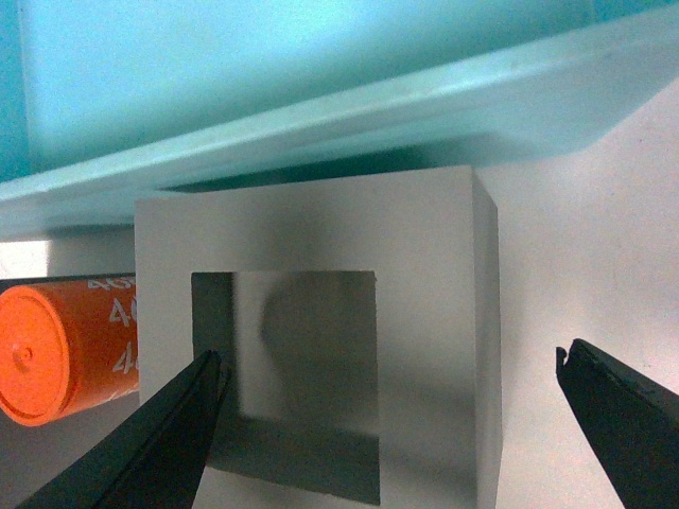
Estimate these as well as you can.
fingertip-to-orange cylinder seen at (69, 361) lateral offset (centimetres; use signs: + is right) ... -9.3
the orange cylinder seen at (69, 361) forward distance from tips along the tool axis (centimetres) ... 2.2
